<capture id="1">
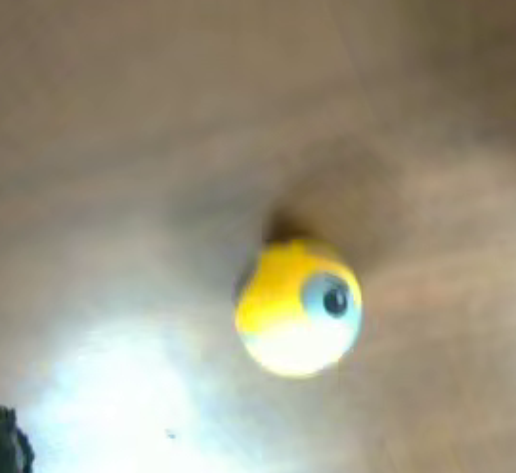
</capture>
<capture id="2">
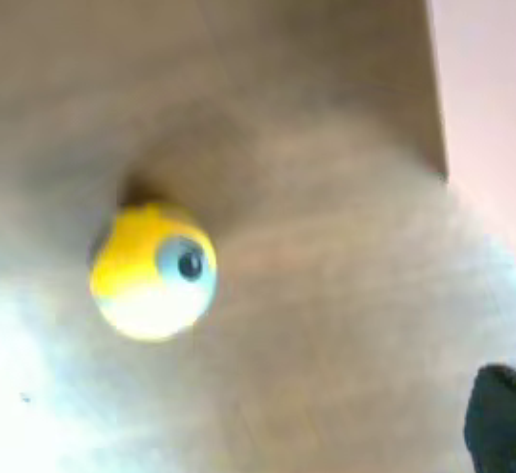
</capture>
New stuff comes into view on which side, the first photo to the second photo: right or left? right
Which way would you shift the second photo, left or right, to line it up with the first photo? right
